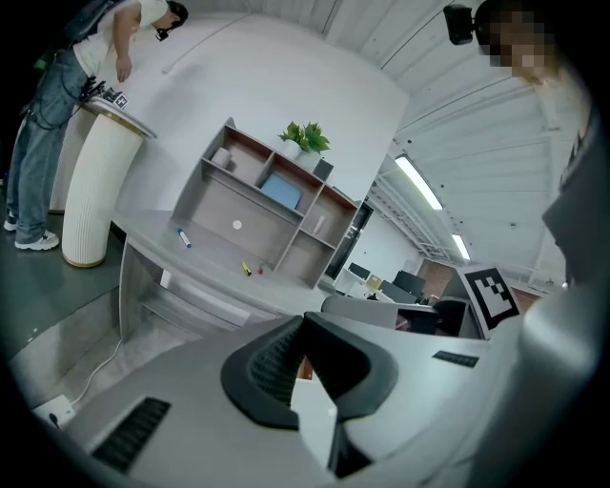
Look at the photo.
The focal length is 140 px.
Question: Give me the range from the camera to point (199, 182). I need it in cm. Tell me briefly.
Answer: The camera sees point (199, 182) at a depth of 67 cm.

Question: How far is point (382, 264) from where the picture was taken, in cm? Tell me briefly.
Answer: Point (382, 264) is at a depth of 416 cm.

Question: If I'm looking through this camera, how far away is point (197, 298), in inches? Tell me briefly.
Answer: In this image, the depth of point (197, 298) is roughly 29 in.

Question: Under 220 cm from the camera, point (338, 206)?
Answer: yes

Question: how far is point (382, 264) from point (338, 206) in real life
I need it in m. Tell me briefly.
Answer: The real-world distance between point (338, 206) and point (382, 264) is approximately 4.08 m.

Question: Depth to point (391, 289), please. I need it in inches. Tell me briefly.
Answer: In this image, the depth of point (391, 289) is roughly 92 in.

